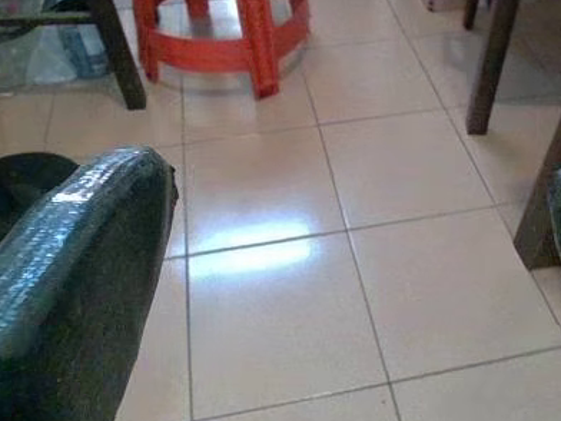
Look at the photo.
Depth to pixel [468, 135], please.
approximately 109.7 centimetres
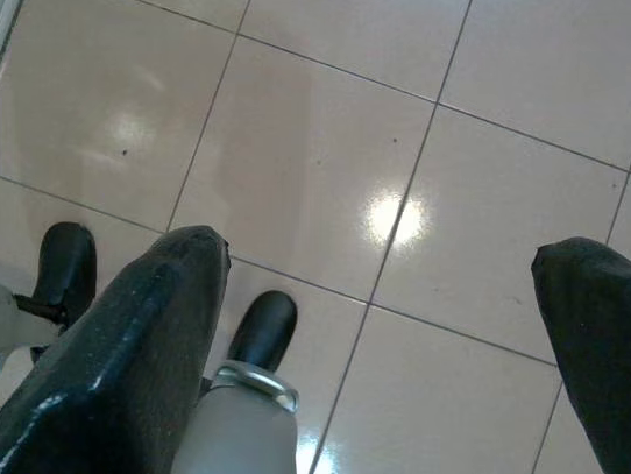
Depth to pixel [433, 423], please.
approximately 66.7 centimetres
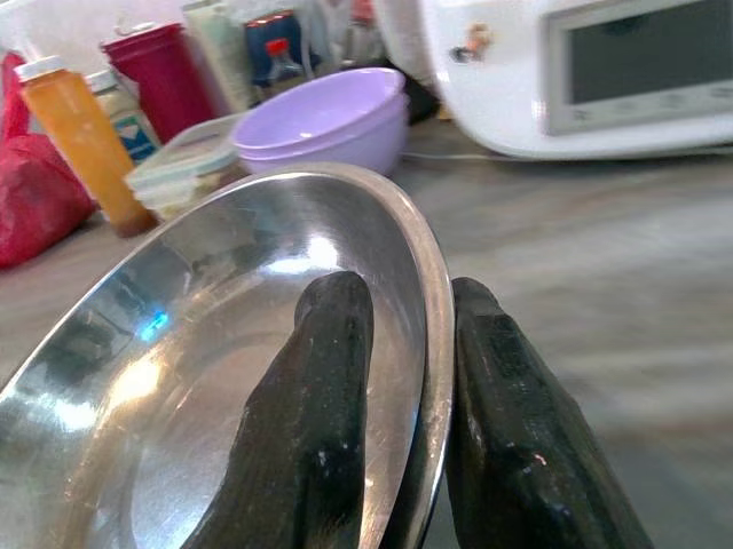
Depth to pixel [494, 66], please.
approximately 31.5 centimetres
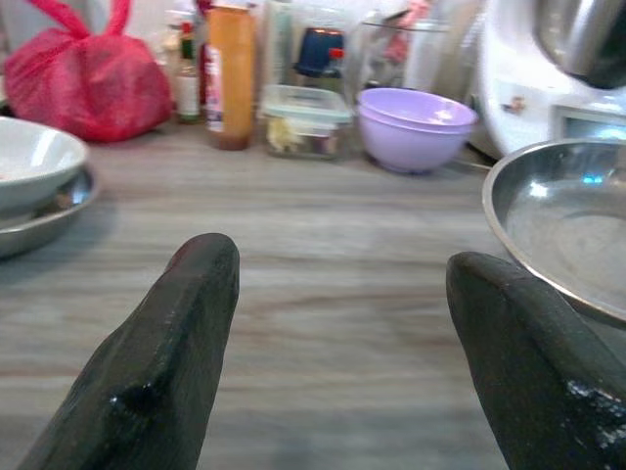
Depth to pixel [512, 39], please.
approximately 51.1 centimetres
